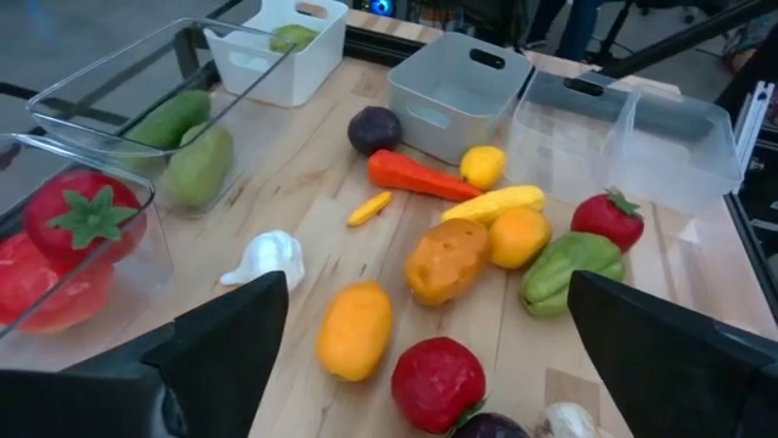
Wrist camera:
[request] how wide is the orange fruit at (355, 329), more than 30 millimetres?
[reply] Yes
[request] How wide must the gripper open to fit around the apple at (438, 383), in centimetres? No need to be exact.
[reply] Approximately 6 centimetres
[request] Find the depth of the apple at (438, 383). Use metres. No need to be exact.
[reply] Approximately 0.26 metres
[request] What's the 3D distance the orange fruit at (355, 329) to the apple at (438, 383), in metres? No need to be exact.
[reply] Approximately 0.07 metres
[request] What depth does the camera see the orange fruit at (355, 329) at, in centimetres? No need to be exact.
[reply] Approximately 29 centimetres
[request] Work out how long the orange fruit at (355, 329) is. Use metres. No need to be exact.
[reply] Approximately 0.08 metres
